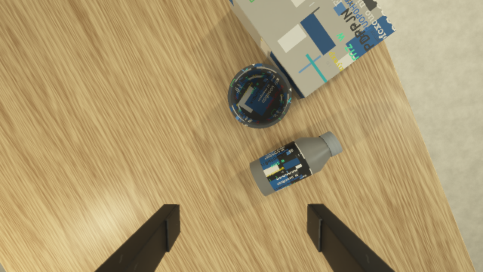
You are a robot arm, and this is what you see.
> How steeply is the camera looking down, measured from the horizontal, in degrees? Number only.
80
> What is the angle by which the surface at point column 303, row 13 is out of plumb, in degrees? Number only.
90
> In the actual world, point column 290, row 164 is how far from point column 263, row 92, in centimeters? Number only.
10
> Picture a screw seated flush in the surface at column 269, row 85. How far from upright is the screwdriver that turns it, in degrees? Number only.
1
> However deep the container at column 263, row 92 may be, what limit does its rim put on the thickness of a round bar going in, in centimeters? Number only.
7
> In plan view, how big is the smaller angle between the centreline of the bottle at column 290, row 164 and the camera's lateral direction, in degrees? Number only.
29
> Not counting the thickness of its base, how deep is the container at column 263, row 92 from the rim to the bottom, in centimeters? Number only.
4
